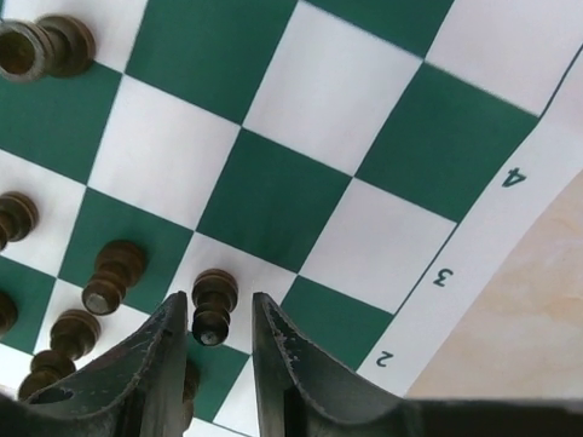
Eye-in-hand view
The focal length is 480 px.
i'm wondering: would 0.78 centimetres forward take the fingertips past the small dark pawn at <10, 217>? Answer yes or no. no
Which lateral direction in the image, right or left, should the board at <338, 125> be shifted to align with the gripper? left
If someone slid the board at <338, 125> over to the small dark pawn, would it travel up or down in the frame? down
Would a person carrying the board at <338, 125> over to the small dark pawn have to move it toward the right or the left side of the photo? left
